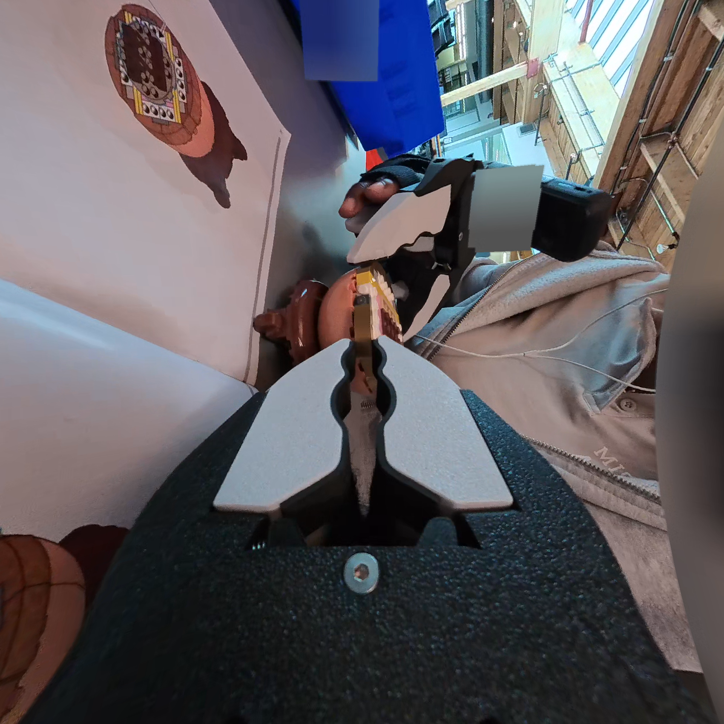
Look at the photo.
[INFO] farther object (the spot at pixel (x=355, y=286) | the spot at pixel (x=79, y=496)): spot at pixel (x=355, y=286)
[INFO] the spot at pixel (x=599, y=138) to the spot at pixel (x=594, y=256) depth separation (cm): 419
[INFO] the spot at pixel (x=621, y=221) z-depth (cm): 469
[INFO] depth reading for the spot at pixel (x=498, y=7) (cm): 481
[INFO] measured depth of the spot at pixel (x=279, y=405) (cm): 9
